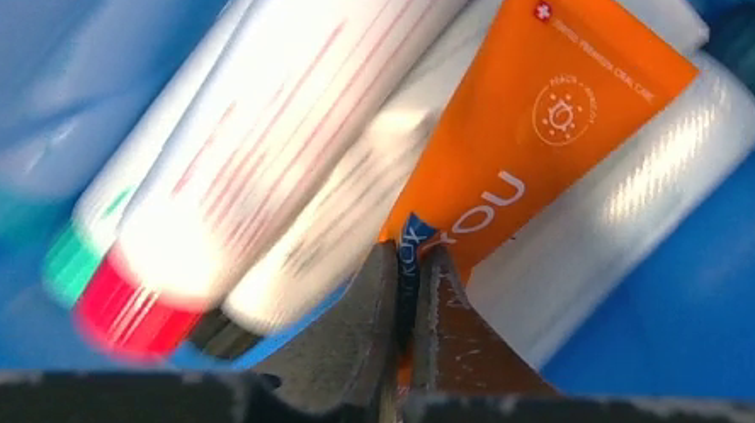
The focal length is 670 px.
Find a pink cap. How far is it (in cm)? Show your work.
Position in the image: (124, 315)
Endpoints: (86, 287), (178, 344)
Apparent span = sqrt((178 - 86)^2 + (344 - 287)^2) = 108 px
Physical span ≈ 2.5 cm
Distance from the camera = focal length * physical span / apparent span = 670 * 2.5 / 108 = 15.5 cm
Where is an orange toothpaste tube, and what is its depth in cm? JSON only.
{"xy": [570, 75], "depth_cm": 13.1}
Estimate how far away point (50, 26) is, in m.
0.105
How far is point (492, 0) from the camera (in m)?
0.160
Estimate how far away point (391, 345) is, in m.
0.090
